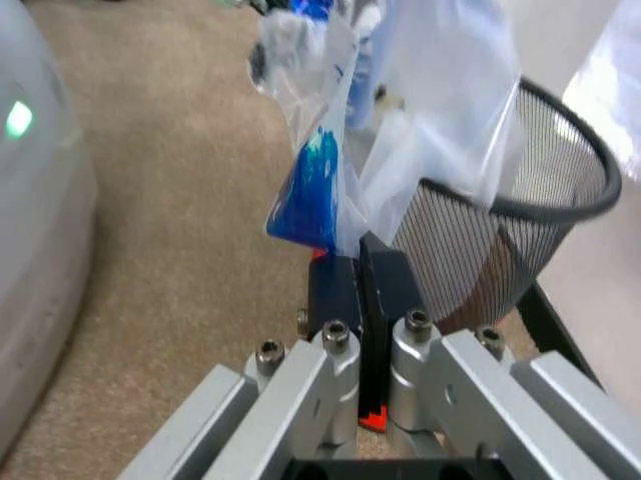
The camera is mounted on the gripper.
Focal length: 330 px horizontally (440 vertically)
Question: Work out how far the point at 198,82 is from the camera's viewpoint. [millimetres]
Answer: about 784 mm

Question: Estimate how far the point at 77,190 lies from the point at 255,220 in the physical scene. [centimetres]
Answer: about 25.0 cm

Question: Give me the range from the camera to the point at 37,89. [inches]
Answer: about 11.5 in

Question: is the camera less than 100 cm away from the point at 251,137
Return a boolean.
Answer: true

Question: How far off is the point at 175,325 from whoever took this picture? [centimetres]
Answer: about 40.2 cm

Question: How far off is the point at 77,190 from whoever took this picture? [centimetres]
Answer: about 34.4 cm

